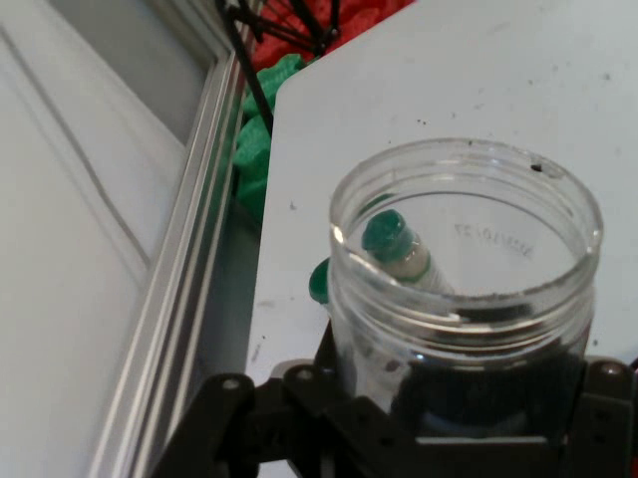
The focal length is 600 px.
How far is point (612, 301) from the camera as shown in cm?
38.1

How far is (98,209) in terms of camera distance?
76.1cm

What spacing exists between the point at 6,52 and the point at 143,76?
26.0 cm

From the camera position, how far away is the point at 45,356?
611mm

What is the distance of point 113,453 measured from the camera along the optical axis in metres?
0.563

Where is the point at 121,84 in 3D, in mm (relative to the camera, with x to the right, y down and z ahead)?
(-297, -235, 913)

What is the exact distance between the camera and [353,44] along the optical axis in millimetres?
833

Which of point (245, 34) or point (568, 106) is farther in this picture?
point (245, 34)

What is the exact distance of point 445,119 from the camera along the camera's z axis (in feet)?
1.975

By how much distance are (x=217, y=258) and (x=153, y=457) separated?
0.300m

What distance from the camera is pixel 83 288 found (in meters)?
0.690

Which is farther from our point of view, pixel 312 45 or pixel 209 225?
pixel 312 45

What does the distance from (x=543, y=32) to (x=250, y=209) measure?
519mm

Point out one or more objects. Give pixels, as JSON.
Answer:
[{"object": "jar", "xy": [464, 289]}]

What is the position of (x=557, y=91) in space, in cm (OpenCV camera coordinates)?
(21.1, -13.2, 53.6)

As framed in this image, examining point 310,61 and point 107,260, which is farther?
point 310,61

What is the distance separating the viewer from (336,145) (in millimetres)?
685

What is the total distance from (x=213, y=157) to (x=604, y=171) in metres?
0.595
